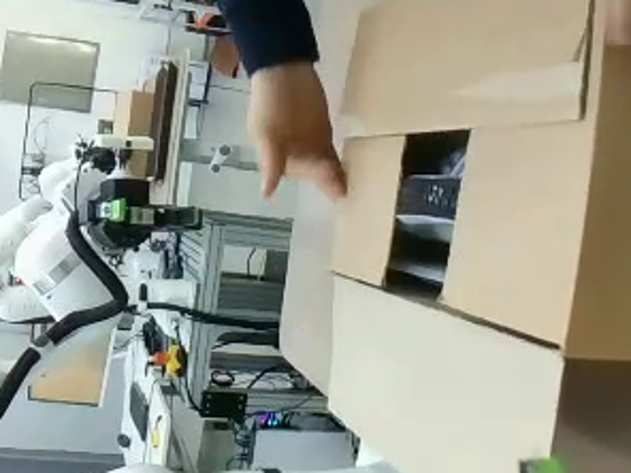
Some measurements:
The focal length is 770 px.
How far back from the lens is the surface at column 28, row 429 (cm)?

The distance from the camera to the surface at column 28, row 429 is 524cm.

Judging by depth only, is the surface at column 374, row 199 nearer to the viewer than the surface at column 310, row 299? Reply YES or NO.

YES

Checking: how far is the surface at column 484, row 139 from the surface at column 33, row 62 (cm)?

The distance separating the surface at column 484, row 139 and the surface at column 33, row 62 is roughly 501cm.

